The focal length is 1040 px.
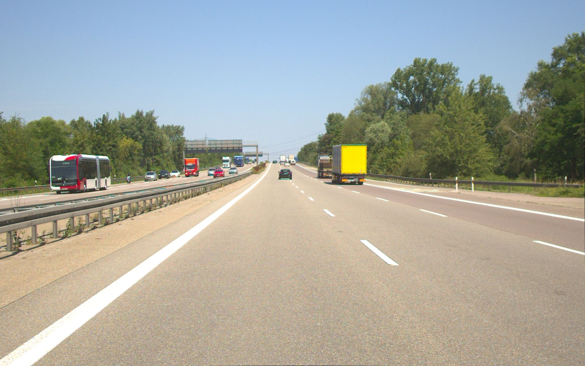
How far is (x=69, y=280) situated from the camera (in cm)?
1441

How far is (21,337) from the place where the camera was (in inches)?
377

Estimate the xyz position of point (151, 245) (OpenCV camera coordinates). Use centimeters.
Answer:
(-274, 130, 2056)

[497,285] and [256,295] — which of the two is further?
[497,285]

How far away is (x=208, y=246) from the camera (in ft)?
68.1

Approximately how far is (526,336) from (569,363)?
1.42m

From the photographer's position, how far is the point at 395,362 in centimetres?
831

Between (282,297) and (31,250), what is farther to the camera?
(31,250)

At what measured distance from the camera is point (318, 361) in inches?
331

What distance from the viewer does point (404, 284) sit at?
46.0 feet

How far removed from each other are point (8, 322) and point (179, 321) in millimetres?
1687

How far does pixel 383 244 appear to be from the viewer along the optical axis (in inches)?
848

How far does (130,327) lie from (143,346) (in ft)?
4.06

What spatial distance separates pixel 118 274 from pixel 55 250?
198 inches

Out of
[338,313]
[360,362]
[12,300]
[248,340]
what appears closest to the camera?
[360,362]

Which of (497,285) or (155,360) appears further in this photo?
(497,285)

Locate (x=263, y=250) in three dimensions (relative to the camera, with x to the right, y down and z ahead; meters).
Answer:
(-0.51, 1.35, 19.87)

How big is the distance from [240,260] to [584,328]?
8200 millimetres

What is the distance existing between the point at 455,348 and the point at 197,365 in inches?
92.1

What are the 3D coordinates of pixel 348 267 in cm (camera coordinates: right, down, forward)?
(92, 139, 1663)

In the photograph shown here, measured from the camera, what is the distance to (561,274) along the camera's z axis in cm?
1566

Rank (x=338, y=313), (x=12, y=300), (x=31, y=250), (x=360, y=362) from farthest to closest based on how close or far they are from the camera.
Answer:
(x=31, y=250), (x=12, y=300), (x=338, y=313), (x=360, y=362)

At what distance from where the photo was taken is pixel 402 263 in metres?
17.0
